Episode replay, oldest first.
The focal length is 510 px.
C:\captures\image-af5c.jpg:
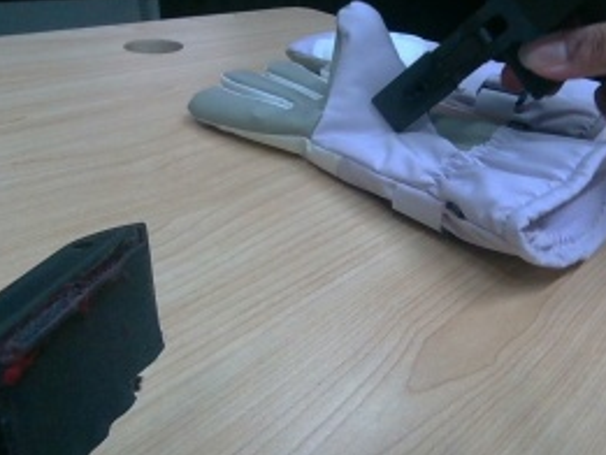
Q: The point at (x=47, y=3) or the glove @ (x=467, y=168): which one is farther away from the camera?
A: the point at (x=47, y=3)
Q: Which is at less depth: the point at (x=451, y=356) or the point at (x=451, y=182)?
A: the point at (x=451, y=356)
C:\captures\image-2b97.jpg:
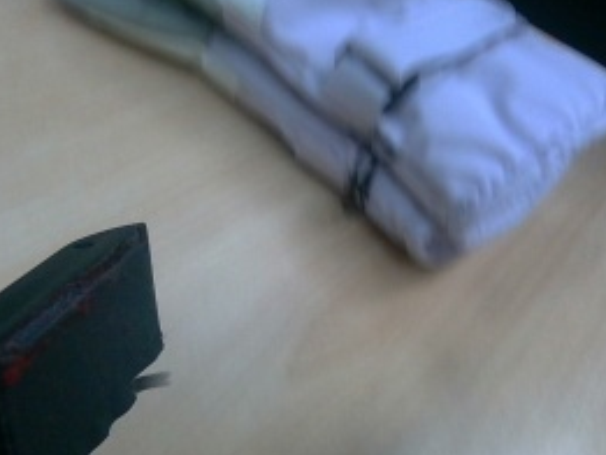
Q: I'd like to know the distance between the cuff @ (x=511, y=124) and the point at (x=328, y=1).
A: roughly 9.5 centimeters
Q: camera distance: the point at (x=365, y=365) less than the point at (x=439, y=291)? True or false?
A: true
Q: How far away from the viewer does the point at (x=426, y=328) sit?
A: roughly 17.6 centimeters
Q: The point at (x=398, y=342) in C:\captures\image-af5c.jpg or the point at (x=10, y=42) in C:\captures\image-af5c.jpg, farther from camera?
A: the point at (x=10, y=42) in C:\captures\image-af5c.jpg
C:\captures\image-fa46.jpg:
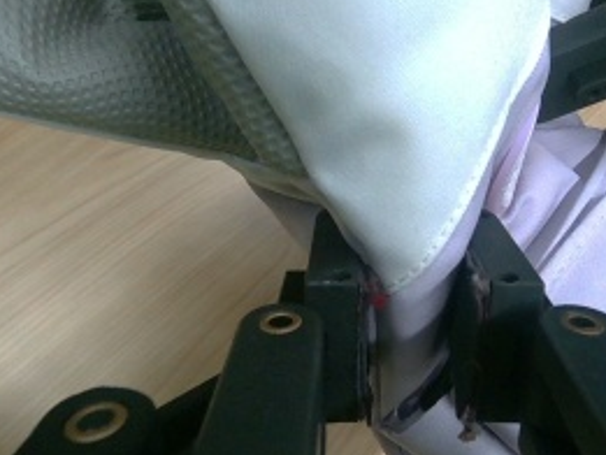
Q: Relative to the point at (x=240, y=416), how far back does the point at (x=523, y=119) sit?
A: roughly 2.9 centimeters
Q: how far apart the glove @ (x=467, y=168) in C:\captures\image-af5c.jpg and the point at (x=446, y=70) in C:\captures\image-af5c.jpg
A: roughly 4.9 centimeters
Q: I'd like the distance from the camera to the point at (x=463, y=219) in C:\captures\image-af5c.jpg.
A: roughly 20.9 centimeters
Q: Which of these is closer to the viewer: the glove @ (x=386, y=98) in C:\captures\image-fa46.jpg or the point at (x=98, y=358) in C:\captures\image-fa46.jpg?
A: the glove @ (x=386, y=98) in C:\captures\image-fa46.jpg
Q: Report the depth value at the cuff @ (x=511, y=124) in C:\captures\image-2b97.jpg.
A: roughly 16.7 centimeters
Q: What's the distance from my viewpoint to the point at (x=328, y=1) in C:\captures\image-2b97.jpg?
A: roughly 21.0 centimeters
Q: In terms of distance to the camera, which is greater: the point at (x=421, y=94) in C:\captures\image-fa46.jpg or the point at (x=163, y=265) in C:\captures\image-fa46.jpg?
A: the point at (x=163, y=265) in C:\captures\image-fa46.jpg
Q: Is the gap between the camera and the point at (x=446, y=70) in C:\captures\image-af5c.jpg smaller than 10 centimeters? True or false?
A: false
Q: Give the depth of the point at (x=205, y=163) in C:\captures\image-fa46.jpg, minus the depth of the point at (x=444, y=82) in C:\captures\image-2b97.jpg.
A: 9.2 centimeters
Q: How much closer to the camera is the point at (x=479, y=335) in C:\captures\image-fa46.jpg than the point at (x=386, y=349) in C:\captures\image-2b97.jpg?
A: 9.3 centimeters
